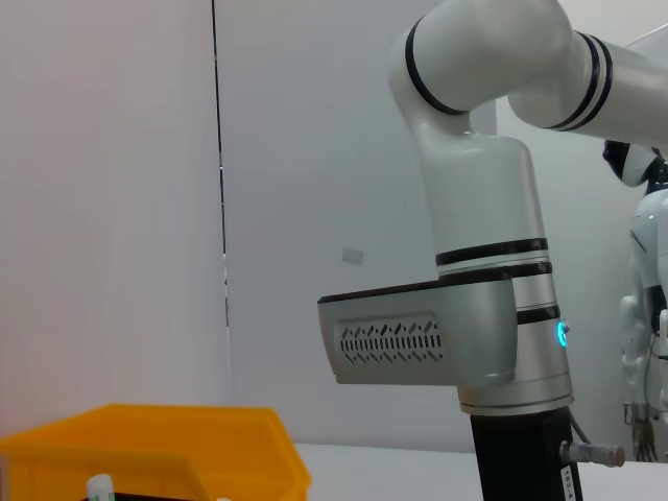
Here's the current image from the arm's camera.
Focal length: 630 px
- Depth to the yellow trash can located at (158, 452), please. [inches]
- approx. 17.9 inches
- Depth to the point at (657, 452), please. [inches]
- approx. 82.6 inches
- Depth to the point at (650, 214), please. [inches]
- approx. 73.7 inches
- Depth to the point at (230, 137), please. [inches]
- approx. 37.1 inches
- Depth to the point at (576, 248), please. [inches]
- approx. 93.4 inches
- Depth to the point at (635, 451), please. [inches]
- approx. 83.3 inches
